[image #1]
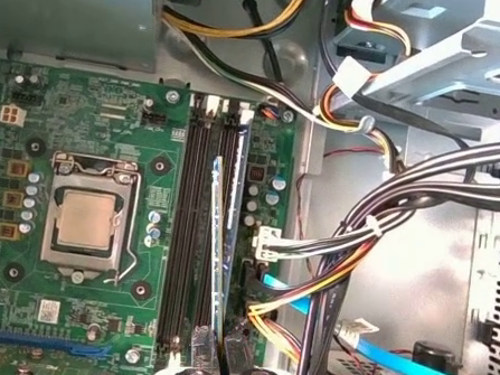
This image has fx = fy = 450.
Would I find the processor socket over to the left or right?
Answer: left
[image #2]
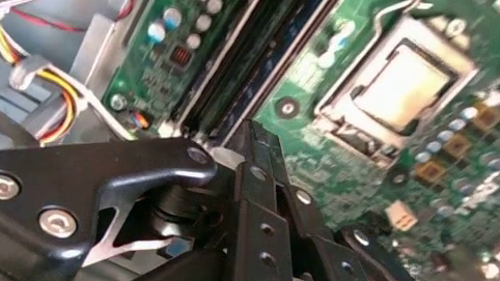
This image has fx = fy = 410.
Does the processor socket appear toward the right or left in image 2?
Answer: right
